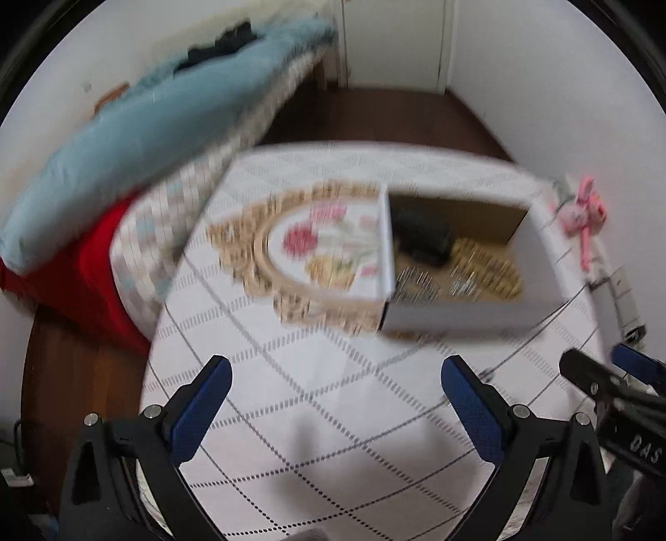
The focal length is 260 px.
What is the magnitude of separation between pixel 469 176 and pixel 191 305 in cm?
44.1

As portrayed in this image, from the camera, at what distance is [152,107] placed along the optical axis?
0.917 ft

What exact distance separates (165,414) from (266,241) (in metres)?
0.255

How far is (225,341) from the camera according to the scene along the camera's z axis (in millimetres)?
237

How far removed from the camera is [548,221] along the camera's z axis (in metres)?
0.296

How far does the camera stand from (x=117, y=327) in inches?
13.84

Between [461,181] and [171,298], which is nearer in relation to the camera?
[171,298]

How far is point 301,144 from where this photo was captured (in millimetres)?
1196

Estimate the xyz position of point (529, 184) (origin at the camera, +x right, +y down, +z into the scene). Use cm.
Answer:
(35.7, -18.0, 34.2)

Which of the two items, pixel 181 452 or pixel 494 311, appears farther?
pixel 494 311

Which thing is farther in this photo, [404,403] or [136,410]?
[136,410]

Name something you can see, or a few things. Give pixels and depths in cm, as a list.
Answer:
- open white cardboard box (466,318): 19.7 cm
- dark pouch (423,237): 23.8 cm
- blue blanket (137,137): 26.7 cm
- white checked table (312,408): 20.3 cm

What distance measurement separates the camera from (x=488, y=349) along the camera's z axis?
0.216 meters

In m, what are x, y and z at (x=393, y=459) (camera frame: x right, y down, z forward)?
(0.050, 0.150, 0.175)

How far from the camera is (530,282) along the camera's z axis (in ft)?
0.732

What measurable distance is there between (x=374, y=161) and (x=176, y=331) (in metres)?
0.367

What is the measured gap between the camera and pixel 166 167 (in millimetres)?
344

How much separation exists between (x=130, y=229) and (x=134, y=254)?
0.140 ft
